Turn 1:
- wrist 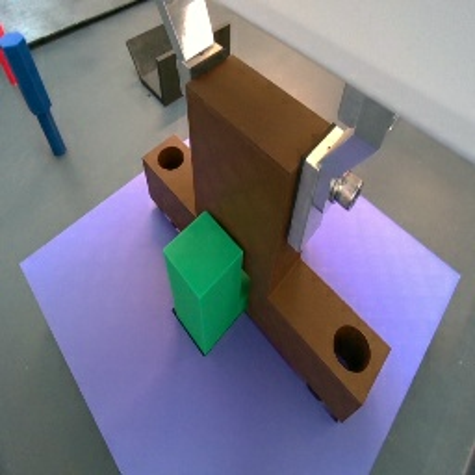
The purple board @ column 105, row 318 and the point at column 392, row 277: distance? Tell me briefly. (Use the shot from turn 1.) roughly 8.0 inches
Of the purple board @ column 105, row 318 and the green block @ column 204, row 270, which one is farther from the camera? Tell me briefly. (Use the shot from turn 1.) The purple board is the farther one.
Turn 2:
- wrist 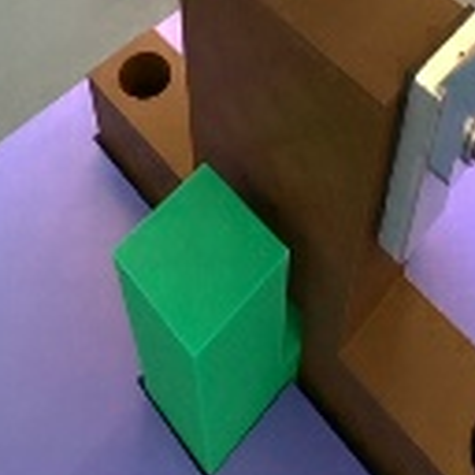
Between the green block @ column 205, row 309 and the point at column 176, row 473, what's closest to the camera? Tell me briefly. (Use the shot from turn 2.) The green block @ column 205, row 309 is closest.
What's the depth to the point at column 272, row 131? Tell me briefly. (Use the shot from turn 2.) That's 5.6 inches.
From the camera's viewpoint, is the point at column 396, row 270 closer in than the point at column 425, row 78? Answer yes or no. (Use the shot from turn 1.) no
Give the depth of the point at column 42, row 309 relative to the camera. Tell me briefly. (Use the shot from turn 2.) It's 7.7 inches away.
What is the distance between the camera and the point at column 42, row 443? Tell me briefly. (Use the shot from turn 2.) I'd estimate 6.9 inches.
